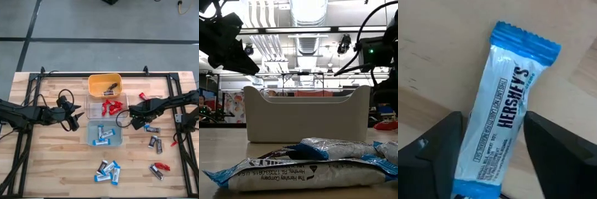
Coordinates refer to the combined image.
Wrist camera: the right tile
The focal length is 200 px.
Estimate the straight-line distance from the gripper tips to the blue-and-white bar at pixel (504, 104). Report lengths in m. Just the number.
0.018
